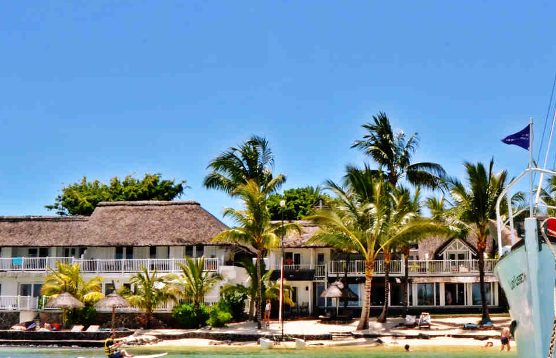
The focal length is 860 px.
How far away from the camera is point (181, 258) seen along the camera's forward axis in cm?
4629

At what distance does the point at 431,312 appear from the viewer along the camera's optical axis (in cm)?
4620

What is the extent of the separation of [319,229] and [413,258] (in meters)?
5.51

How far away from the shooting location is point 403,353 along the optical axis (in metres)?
33.3

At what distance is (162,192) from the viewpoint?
66467 millimetres

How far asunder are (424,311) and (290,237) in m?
8.49

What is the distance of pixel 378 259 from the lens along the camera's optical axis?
154 feet

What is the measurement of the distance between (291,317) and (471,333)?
1231cm

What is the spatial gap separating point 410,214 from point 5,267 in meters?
22.7

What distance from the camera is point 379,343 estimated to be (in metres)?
36.5

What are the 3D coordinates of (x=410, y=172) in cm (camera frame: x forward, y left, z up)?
(4782, -739, 37)

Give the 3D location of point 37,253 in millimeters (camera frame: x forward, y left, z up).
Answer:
(49041, 13266, -4101)

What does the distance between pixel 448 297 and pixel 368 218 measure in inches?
410

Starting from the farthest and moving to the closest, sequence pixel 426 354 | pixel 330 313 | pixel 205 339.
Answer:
1. pixel 330 313
2. pixel 205 339
3. pixel 426 354

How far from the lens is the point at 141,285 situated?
140 ft

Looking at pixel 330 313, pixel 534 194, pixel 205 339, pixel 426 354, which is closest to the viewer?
pixel 534 194

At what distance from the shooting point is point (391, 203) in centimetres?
4101

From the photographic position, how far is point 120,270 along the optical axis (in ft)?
152

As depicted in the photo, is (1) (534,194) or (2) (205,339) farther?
(2) (205,339)

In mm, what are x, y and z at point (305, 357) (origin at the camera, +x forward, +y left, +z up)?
(32068, -1029, -6610)

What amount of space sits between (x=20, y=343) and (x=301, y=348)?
13.9 metres

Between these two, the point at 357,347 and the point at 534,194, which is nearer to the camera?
the point at 534,194

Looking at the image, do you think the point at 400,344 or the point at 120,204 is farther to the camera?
the point at 120,204
